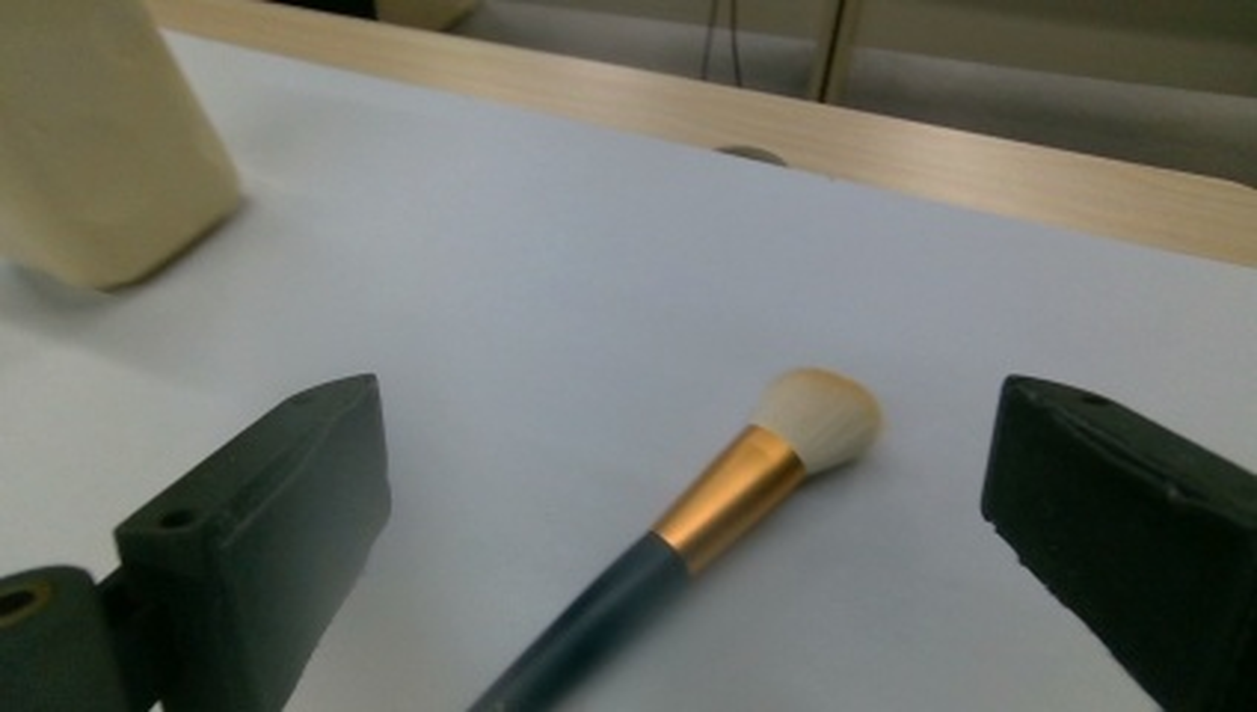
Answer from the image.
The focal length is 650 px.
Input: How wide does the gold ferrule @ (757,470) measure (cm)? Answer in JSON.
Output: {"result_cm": 1.9}
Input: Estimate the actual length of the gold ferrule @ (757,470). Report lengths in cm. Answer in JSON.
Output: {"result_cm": 4.4}
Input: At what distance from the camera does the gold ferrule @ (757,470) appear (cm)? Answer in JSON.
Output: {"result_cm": 18.2}
